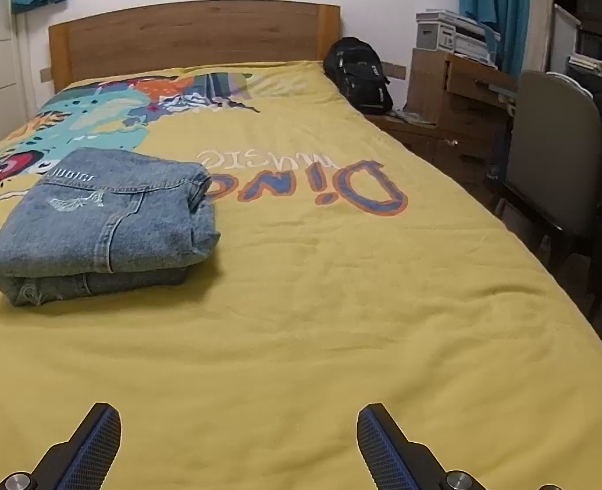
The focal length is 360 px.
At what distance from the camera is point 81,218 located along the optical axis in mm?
325

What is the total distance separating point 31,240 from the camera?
0.929ft

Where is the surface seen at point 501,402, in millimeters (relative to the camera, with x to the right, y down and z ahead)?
(189, 131, 270)

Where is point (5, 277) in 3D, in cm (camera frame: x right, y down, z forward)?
(-29.5, 2.0, 27.4)

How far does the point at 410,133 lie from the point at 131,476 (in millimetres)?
1890

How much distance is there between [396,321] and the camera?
34.7 centimetres

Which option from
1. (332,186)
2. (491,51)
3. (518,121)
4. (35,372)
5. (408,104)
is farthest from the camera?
(408,104)

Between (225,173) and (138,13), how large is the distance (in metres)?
1.697

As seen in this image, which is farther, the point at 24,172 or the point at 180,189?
the point at 24,172

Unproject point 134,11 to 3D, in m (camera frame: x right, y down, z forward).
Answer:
(-0.842, -1.371, 1.570)

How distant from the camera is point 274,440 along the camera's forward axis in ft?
0.722

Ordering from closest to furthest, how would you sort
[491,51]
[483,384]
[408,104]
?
[483,384] < [491,51] < [408,104]

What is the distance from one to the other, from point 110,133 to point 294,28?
131.8cm

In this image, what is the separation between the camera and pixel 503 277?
44.0cm

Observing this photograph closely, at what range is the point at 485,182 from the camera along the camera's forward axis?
1.737 metres

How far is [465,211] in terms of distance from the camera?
61.4cm

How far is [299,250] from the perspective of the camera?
432 millimetres

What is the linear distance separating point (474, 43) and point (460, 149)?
0.652 meters

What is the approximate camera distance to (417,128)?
1.766 metres

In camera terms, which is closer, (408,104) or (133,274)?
(133,274)

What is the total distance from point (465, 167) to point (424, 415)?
1900mm

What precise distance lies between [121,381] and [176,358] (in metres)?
0.051

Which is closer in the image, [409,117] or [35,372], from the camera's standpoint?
[35,372]
